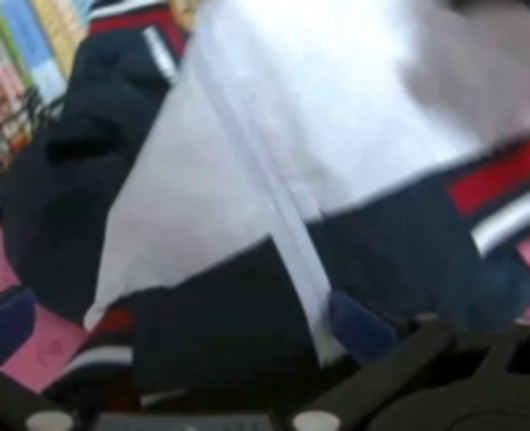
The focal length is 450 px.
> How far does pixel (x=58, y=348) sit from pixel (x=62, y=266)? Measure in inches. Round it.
2
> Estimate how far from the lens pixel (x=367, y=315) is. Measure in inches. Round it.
5
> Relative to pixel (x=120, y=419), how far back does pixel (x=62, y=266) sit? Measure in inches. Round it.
7
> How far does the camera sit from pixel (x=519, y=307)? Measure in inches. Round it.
6
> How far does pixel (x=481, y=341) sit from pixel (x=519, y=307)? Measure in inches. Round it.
4
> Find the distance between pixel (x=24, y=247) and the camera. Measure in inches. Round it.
10
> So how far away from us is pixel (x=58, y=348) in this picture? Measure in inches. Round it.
8
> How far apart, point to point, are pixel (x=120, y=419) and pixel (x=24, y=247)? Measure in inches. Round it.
9
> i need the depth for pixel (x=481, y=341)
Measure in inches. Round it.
4
